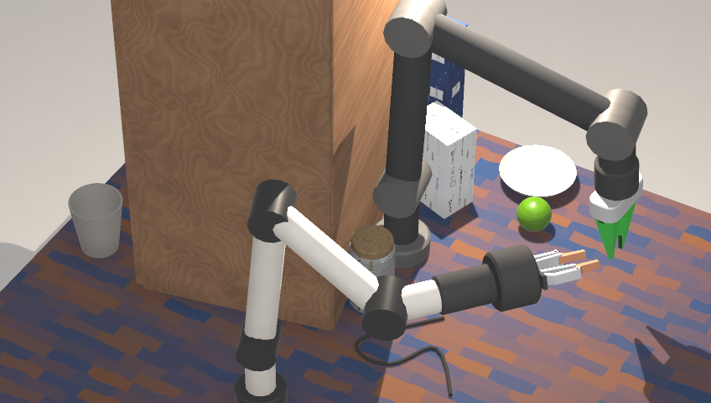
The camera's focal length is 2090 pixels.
**Question:** Please determine how far apart the cup located at (96, 218) and the ball located at (534, 214) are.
**Answer:** 0.70 meters.

**Question:** Please determine how far apart the point at (173, 212) and the bowl located at (537, 170) are.
**Answer:** 0.68 meters.

**Question:** Please determine how far apart the point at (437, 174) and the point at (214, 36) are.
**Answer:** 0.60 meters.

